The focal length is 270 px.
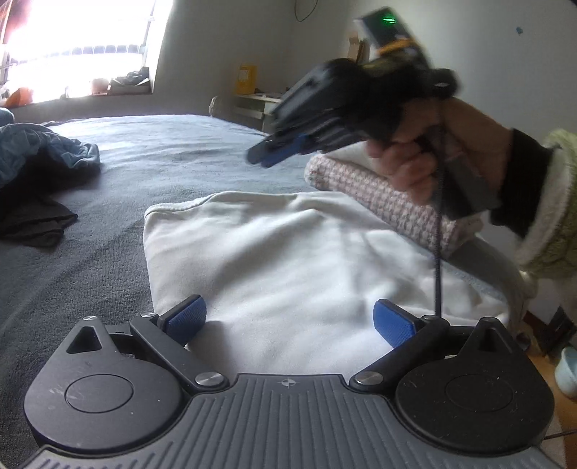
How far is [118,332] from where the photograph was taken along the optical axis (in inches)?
3.13

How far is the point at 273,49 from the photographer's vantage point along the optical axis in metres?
2.033

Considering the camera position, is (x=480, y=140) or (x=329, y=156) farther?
(x=329, y=156)

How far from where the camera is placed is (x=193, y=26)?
157.8 cm

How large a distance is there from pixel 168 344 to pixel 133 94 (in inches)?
90.00

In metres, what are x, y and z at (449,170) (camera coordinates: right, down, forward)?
(0.122, -0.051, 0.176)

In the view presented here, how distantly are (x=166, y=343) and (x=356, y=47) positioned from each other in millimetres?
2149

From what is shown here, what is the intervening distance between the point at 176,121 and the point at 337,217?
1.021 metres

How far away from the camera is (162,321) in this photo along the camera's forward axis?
9.5 centimetres

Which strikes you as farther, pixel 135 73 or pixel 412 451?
pixel 135 73

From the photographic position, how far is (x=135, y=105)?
1.683 metres

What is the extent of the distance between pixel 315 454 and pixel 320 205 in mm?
284

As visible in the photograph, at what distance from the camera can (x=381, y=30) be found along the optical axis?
6.20 inches

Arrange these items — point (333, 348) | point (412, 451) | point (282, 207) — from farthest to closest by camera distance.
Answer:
point (282, 207), point (333, 348), point (412, 451)

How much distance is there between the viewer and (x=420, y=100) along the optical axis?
0.162 meters

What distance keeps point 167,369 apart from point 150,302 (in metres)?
0.125

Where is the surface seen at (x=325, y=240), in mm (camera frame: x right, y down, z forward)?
(33, 2, 250)

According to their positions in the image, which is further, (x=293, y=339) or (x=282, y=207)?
(x=282, y=207)

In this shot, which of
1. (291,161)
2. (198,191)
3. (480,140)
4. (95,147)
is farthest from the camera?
(291,161)

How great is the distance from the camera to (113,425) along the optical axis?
3.8 centimetres

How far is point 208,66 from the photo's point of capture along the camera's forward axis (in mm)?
1825

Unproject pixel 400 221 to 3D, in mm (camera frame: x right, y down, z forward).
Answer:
(158, -24, 365)
